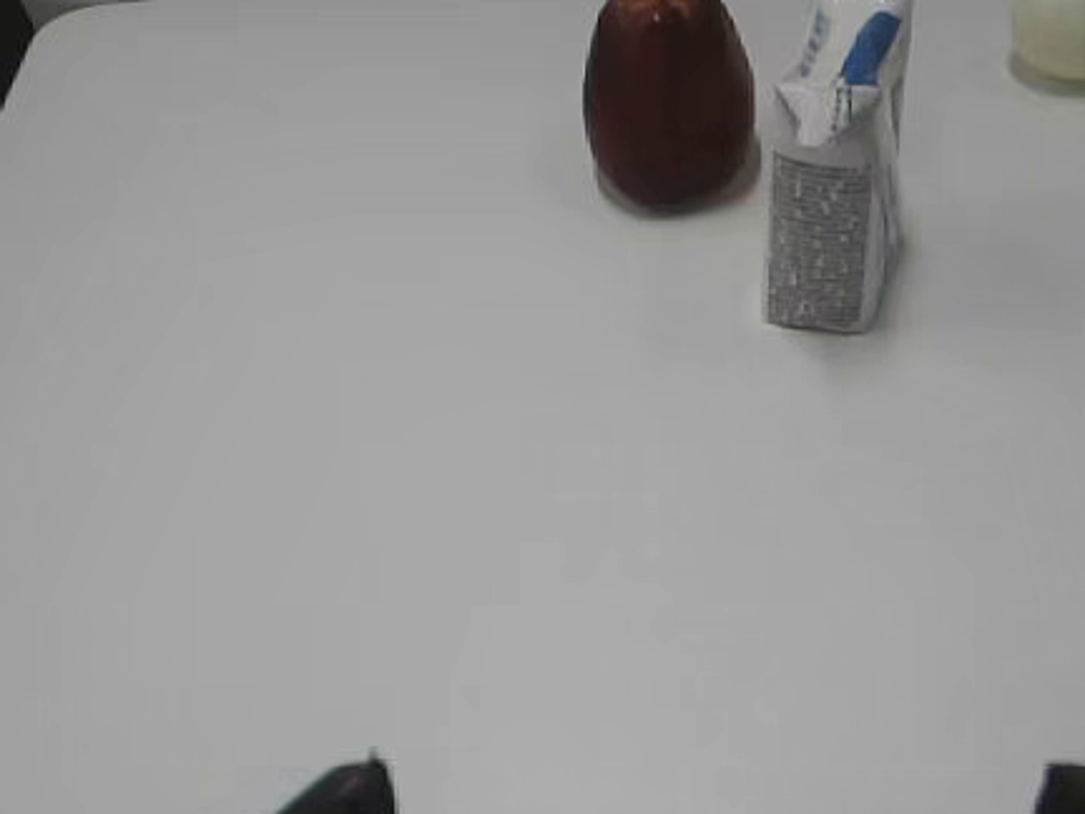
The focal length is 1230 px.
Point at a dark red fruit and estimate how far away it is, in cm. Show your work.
Location: (664, 86)
Edges: (583, 91), (754, 91)
Size in the image = 754 - 583 = 171 px
Real size ≈ 6.7 cm
Distance from the camera = focal length × real size / size in the image = 1230 × 6.7 / 171 = 48.2 cm
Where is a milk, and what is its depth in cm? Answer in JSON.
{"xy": [835, 159], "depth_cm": 39.3}
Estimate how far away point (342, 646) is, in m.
0.369
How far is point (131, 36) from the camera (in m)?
0.583
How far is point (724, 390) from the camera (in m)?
0.436
